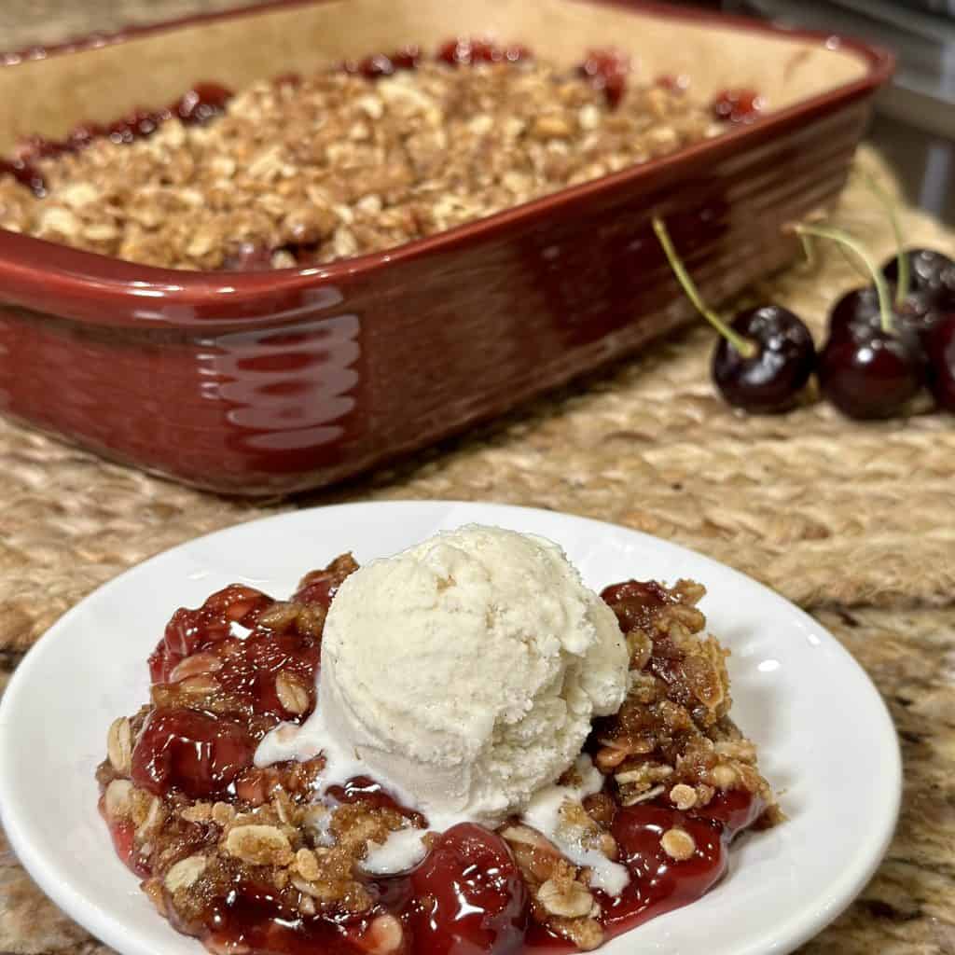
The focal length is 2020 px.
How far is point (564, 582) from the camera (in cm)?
35.9
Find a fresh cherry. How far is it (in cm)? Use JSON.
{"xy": [753, 348], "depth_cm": 51.5}
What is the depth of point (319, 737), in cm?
35.7
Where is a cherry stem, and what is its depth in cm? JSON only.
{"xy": [697, 296], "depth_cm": 52.6}
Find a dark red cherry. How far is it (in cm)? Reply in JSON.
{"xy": [190, 753], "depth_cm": 35.0}
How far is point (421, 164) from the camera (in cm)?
55.2
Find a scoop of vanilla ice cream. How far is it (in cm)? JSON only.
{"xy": [469, 671], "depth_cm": 34.5}
